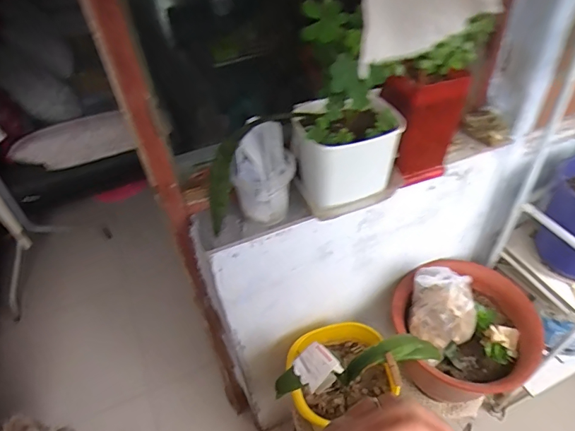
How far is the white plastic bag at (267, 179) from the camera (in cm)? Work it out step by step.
Edges: (274, 121), (253, 220)
True span ~ 16.6 cm
Span in pixels = sqrt((274 - 253)**2 + (220 - 121)**2) = 101 px
Focal length ~ 420 px
Distance from the camera = focal length * true span / span in pixels = 420 * 16.6 / 101 = 69.0 cm
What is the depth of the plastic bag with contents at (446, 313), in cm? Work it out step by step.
Edges: (442, 266), (442, 349)
True span ~ 18.2 cm
Span in pixels = 349 - 266 = 83 px
Distance from the camera = focal length * true span / span in pixels = 420 * 18.2 / 83 = 92.1 cm
